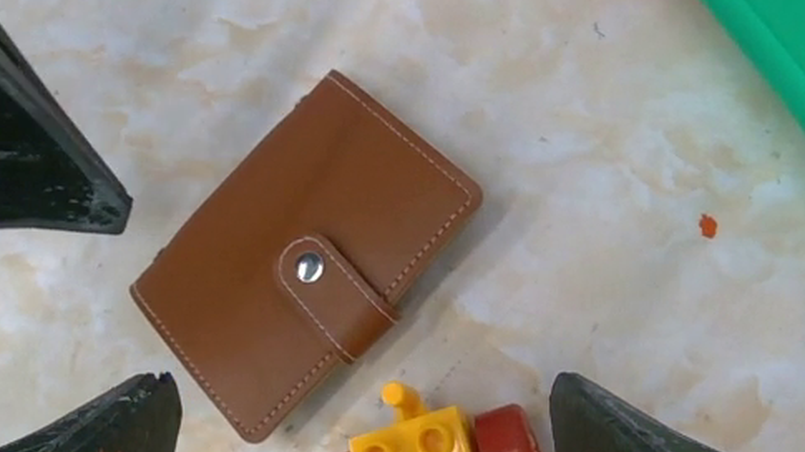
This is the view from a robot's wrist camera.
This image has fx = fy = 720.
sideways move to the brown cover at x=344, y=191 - left by 0.006 m
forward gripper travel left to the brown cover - 0.089 m
